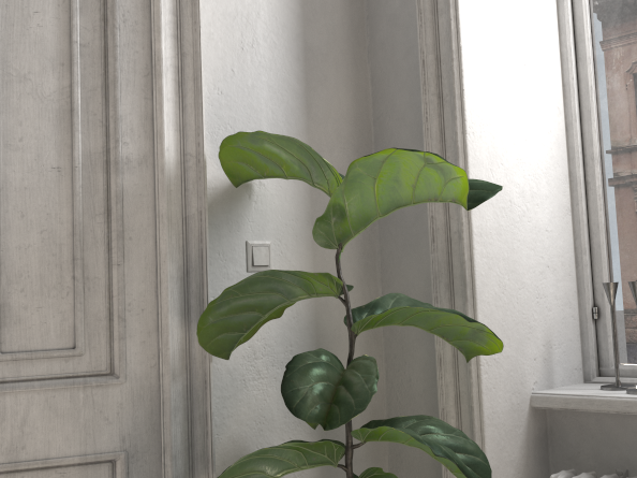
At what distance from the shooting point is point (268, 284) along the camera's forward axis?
7.31 feet

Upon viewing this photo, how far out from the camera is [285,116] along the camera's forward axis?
259 centimetres

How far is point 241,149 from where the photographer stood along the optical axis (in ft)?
7.69

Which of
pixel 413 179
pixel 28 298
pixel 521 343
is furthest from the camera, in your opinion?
pixel 521 343

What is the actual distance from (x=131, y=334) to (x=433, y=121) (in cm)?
97

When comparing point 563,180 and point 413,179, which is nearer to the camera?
point 413,179

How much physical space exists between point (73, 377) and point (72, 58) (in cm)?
75

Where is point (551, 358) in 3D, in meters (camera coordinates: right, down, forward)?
(0.66, 0.34, 2.68)

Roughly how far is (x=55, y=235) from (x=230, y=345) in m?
0.48

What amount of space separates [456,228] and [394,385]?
505 mm

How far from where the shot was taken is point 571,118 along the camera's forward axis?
280 centimetres

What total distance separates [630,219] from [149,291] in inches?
53.9

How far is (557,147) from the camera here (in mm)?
2775

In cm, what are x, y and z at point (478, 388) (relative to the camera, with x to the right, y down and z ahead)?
(42, 39, 248)

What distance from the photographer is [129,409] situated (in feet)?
7.48

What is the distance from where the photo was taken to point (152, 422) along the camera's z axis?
2.29m

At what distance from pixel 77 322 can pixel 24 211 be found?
0.29 meters

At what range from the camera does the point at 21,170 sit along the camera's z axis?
2269 millimetres

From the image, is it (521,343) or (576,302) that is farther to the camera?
(576,302)

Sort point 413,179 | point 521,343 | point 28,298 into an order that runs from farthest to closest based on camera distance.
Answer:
point 521,343
point 28,298
point 413,179

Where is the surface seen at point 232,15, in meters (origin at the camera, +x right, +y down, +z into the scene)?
(-0.23, -0.59, 2.50)

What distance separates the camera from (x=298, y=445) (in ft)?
6.92

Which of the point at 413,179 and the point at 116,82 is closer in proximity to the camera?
the point at 413,179
